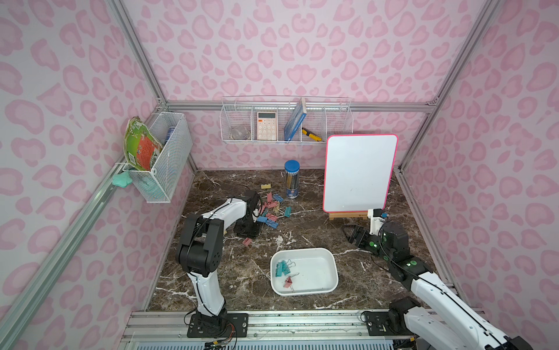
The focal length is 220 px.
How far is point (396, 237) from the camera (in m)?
0.60
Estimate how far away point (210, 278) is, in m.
0.55
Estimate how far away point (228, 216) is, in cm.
60.2
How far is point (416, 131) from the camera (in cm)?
109.3
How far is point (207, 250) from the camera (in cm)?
51.0
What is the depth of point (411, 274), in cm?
56.3
